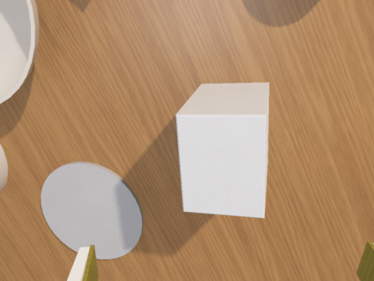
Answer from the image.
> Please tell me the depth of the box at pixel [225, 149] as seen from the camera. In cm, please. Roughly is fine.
Close to 19 cm.
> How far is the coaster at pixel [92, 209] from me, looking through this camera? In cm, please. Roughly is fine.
32 cm from the camera.
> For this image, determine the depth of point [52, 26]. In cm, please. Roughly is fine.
27 cm or so.
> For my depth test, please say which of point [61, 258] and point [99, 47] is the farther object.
Point [61, 258].
